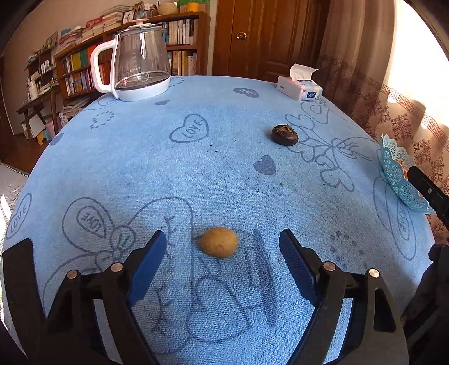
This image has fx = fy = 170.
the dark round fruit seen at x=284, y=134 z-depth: 9.4 in
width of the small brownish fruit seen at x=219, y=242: 1.1 in
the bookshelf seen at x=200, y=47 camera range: 35.4 in
